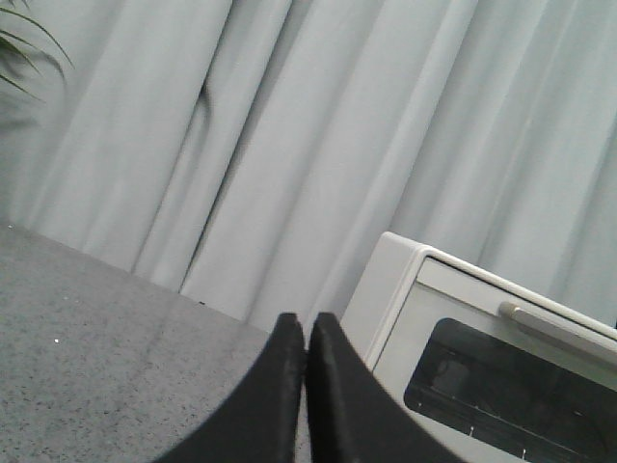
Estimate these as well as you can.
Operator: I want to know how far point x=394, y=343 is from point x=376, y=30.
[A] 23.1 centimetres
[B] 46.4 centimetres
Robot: B
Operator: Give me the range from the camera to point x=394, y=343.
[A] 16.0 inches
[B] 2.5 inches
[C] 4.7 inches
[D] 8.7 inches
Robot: A
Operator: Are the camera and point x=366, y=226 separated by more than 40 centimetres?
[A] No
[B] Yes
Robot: B
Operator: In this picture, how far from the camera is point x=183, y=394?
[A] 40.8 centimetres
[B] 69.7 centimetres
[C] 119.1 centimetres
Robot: A
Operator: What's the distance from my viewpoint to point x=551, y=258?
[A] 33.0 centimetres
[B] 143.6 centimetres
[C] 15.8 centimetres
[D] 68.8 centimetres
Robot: D
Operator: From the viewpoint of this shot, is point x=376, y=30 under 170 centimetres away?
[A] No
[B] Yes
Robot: B
